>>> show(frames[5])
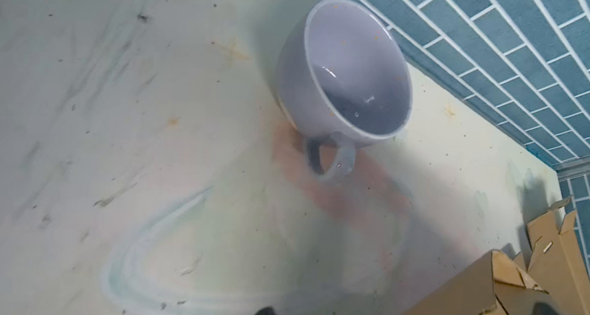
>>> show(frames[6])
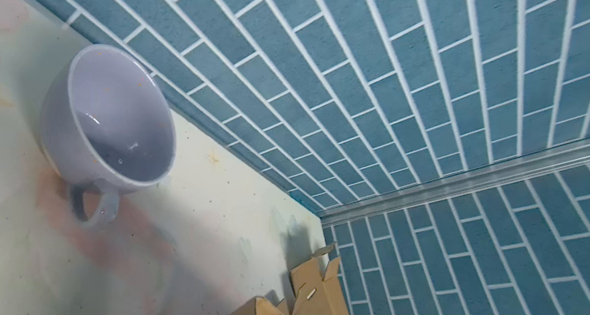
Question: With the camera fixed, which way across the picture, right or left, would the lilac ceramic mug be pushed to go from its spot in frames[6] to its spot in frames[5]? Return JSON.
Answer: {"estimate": "right"}

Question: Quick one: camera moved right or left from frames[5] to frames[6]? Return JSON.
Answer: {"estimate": "right"}

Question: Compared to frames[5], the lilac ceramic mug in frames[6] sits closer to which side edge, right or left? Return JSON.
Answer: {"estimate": "left"}

